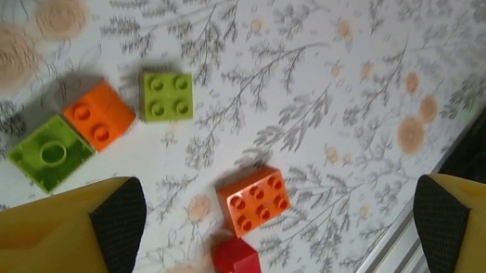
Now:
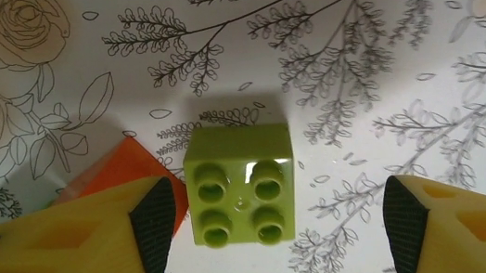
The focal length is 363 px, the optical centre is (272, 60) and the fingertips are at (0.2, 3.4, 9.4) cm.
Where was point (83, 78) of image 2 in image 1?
[86, 47]
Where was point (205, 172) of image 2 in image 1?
[154, 78]
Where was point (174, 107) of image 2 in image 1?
[130, 64]
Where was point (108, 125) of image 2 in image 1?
[93, 73]
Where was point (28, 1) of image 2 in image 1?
[66, 8]
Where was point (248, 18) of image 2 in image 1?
[166, 23]
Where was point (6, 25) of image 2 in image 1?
[51, 18]
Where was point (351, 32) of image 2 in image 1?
[208, 33]
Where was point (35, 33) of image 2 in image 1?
[65, 23]
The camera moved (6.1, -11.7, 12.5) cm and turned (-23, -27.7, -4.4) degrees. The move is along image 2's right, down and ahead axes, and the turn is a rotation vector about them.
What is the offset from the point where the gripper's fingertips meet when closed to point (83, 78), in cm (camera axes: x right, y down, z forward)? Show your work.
Match in image 1: (86, 47)
Lens distortion: small
Corrected for the turn = (86, 47) rotated by (23, 27.7, 4.4) degrees = (277, -109)
Shift in x = 277 - 83 = 194 px
Pixels from centre = 277 - 272 = 5 px
Depth = (focal length * move right - pixels from centre * move ahead) / shift = (363 * 6.1 - 5 * 12.5) / 194 = (2214.3 - 62.5) / 194 = 2151.8 / 194 = 11.1 cm
Right of the camera = (x - centre x) * depth / focal length = (83 - 272) * 11.1 / 363 = -5.8 cm
Down from the camera = (y - centre y) * depth / focal length = (78 - 60) * 11.1 / 363 = 0.6 cm
Offset = (right, down, depth) - fingertips = (-5.8, 0.6, 11.1) - (0.2, 3.4, 9.4) = (-6.0, -2.8, 1.7) cm
Between the fingers? no
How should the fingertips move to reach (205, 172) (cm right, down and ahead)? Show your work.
Match in image 1: (154, 78)
Lens distortion: small
Corrected for the turn = (154, 78) rotated by (23, 27.7, 4.4) degrees = (339, -77)
Shift in y = -77 - 172 = -249 px
Pixels from centre = -77 - 60 = -137 px
Depth = (focal length * move down - pixels from centre * move ahead) / shift = (363 * (-11.7) - (-137) * 12.5) / (-249) = (-4247.1 - (-1712.5)) / (-249) = -2534.6 / (-249) = 10.2 cm
Right of the camera = (x - centre x) * depth / focal length = (205 - 272) * 10.2 / 363 = -1.9 cm
Down from the camera = (y - centre y) * depth / focal length = (172 - 60) * 10.2 / 363 = 3.1 cm
Offset = (right, down, depth) - fingertips = (-1.9, 3.1, 10.2) - (0.2, 3.4, 9.4) = (-2.1, -0.3, 0.8) cm
Between the fingers? maybe
